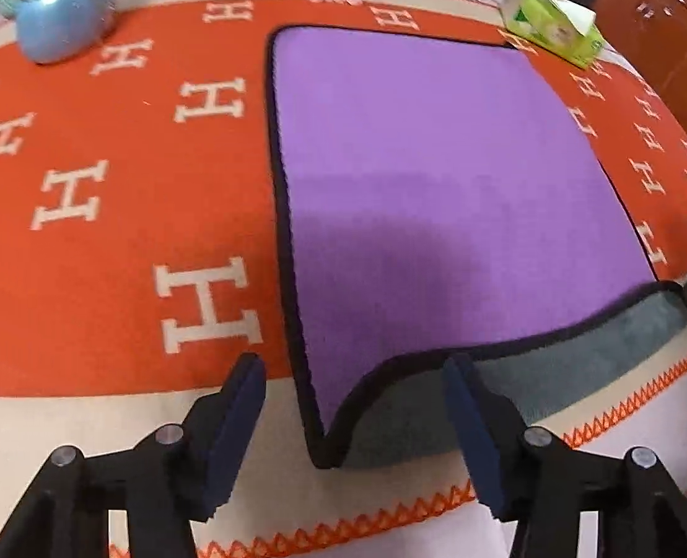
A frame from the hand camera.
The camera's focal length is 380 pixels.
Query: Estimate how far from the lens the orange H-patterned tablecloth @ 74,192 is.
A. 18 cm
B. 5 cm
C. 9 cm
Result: A. 18 cm
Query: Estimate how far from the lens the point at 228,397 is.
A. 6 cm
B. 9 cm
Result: B. 9 cm
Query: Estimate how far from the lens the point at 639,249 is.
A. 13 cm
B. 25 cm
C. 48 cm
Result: B. 25 cm
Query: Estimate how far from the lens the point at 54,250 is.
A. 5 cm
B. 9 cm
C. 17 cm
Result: C. 17 cm
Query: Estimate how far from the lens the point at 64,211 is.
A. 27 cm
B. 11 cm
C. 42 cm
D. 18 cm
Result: D. 18 cm
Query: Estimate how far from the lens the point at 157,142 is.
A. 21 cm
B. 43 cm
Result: A. 21 cm
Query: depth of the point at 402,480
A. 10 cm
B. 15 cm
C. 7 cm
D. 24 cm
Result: B. 15 cm
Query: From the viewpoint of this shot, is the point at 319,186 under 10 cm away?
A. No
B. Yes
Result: A. No
